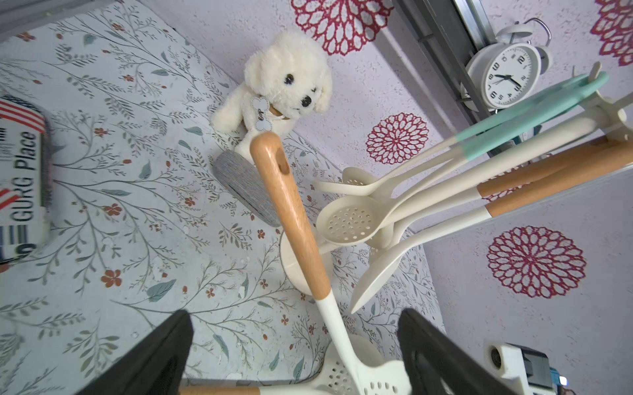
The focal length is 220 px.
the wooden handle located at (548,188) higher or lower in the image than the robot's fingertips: Higher
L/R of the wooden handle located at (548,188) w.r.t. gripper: Right
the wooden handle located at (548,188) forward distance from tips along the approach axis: 0.133 m
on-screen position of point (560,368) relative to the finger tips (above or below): Below
